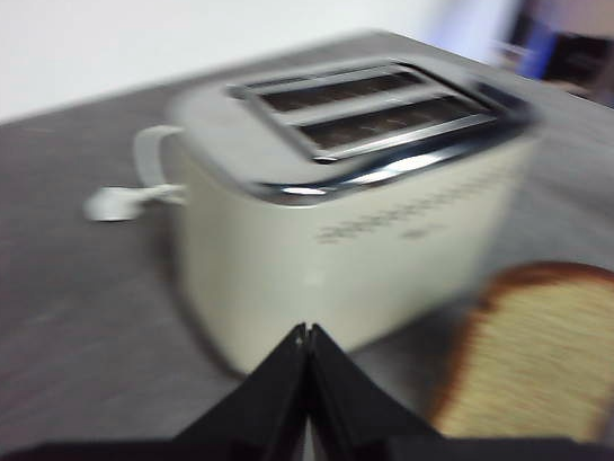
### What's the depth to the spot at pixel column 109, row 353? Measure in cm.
Approx. 39.4 centimeters.

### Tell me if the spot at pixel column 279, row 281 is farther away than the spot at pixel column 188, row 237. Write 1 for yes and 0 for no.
0

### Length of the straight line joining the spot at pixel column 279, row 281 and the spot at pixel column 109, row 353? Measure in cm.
Approx. 17.7 centimeters.

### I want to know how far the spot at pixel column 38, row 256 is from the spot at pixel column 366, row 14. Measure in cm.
Approx. 89.4 centimeters.

